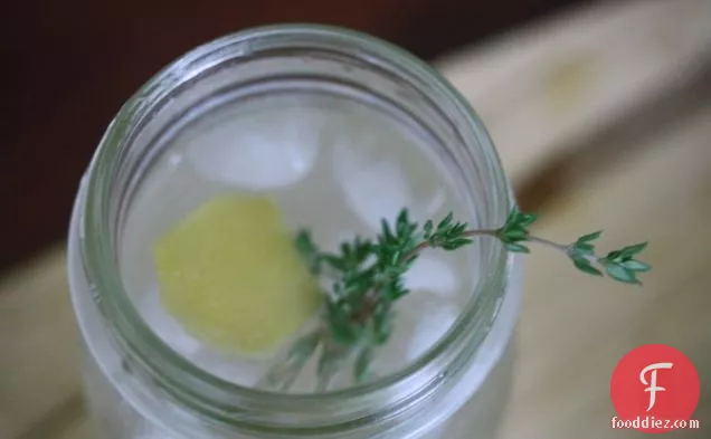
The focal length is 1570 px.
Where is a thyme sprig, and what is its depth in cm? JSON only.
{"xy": [386, 285], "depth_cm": 31.1}
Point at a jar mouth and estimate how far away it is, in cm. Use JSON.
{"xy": [107, 209], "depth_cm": 29.3}
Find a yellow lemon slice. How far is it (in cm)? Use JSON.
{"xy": [235, 275], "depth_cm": 32.3}
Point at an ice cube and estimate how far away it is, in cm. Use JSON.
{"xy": [258, 149], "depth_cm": 35.1}
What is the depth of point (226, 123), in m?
0.34
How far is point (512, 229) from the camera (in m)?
0.29
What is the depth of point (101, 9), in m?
0.41
